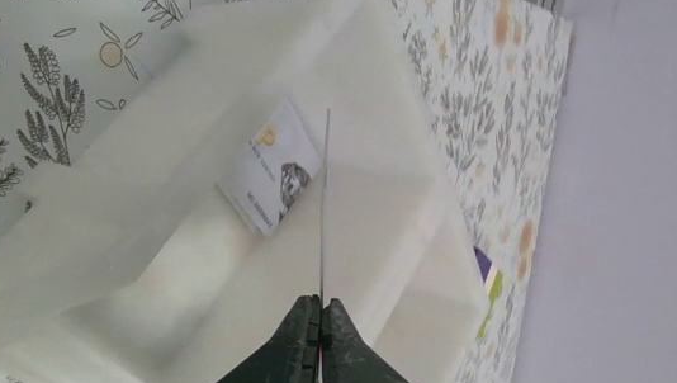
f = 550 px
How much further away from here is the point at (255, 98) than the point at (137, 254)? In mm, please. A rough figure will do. The gap is 25 mm.
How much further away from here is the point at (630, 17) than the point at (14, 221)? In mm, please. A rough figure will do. The gap is 395 mm.
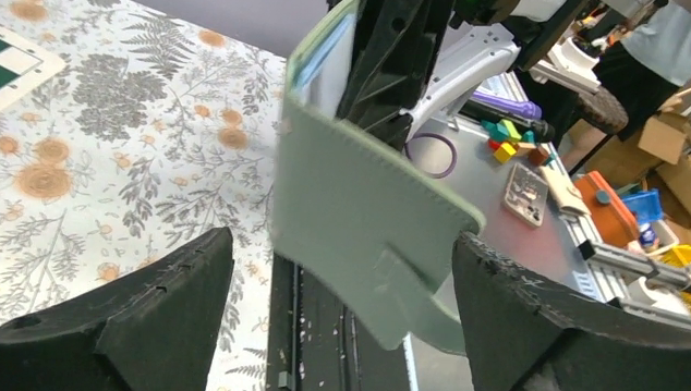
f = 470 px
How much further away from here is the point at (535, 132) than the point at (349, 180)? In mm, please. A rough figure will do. The gap is 798 mm.
